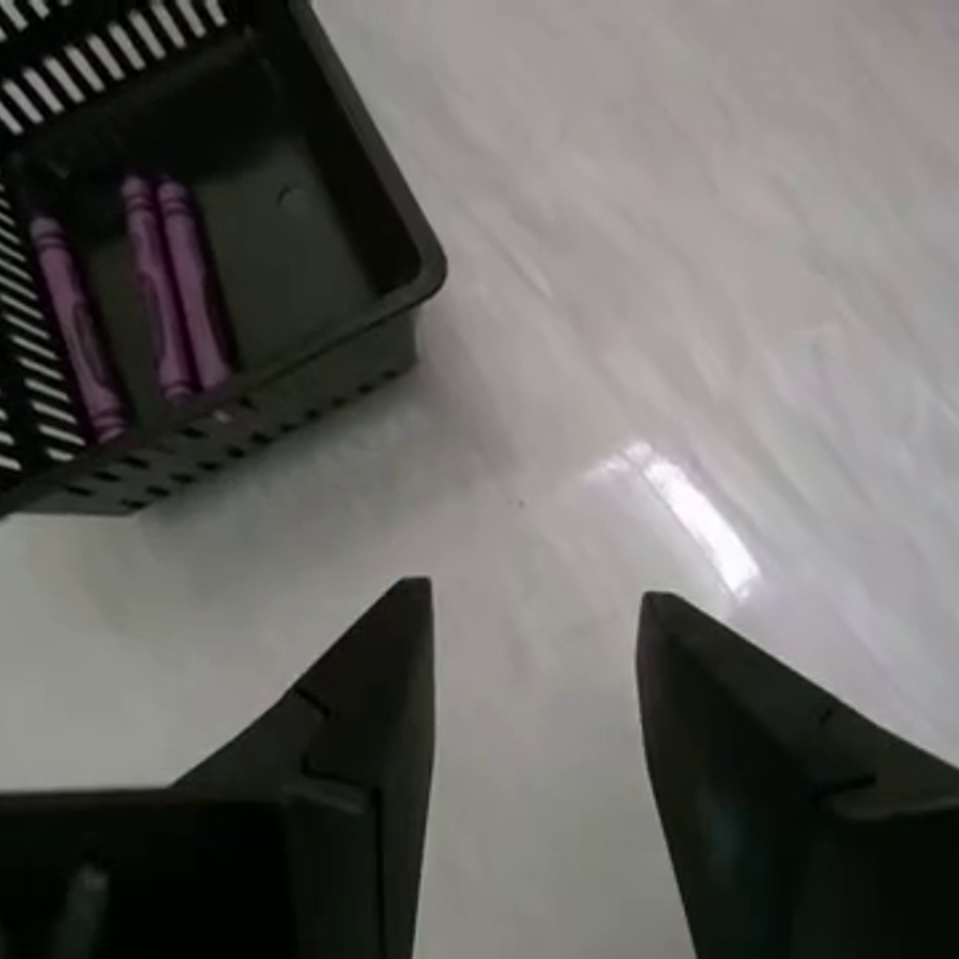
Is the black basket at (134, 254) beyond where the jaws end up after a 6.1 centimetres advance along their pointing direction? Yes.
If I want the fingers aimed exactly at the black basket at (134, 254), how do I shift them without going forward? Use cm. 10.1 centimetres to the left, 3.0 centimetres up.
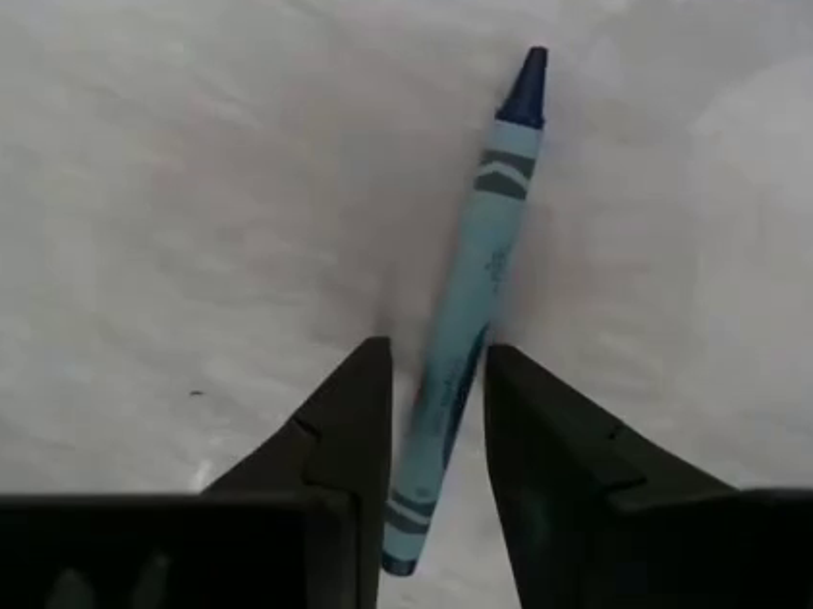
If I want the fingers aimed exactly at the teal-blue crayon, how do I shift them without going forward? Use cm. 0.4 centimetres to the right, 2.0 centimetres up.
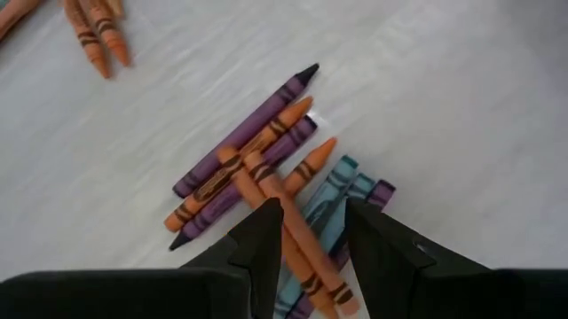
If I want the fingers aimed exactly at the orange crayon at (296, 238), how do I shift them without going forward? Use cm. 0.6 centimetres to the left, 2.0 centimetres down.
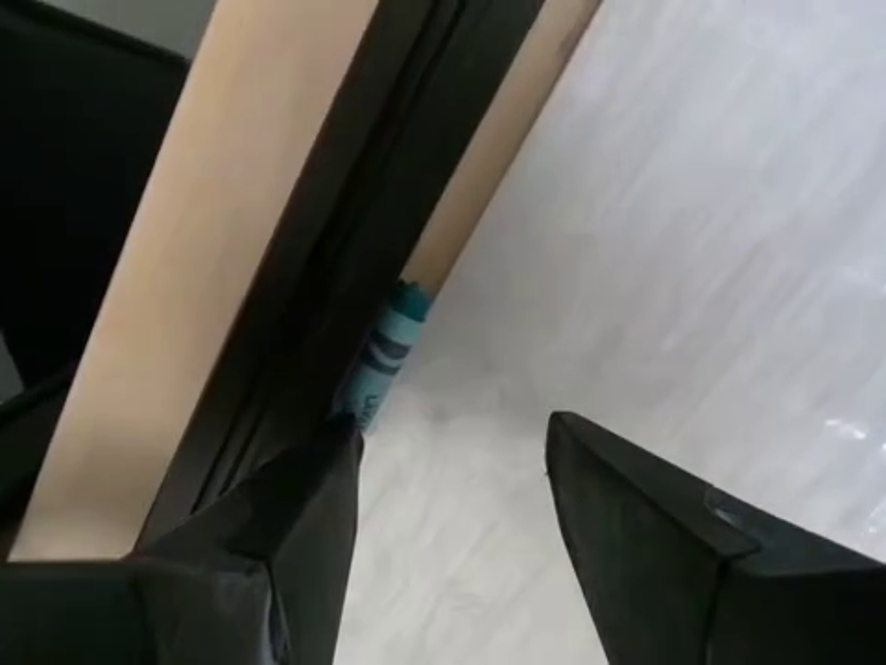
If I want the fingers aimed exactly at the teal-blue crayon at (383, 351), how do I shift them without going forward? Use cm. 1.3 centimetres to the left, 1.7 centimetres up.
